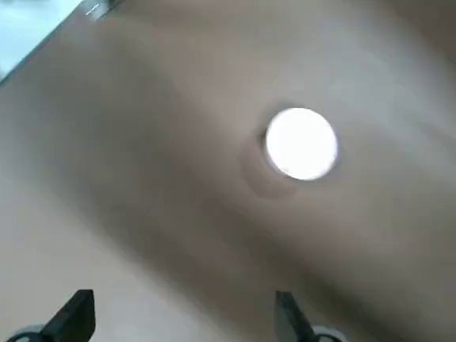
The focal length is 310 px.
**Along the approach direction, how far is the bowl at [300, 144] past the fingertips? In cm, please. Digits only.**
39.0

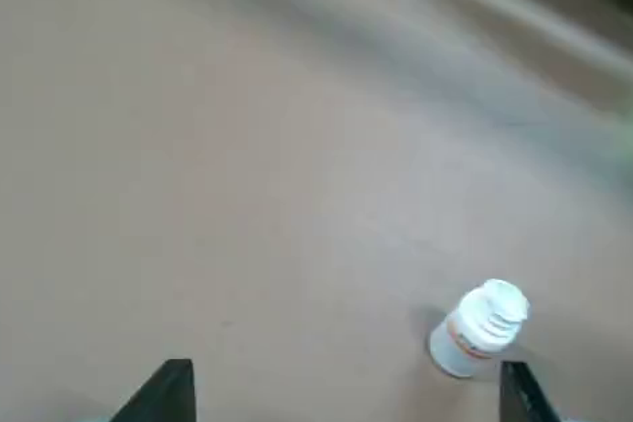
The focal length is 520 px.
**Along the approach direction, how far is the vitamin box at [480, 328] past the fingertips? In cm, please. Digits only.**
11.1

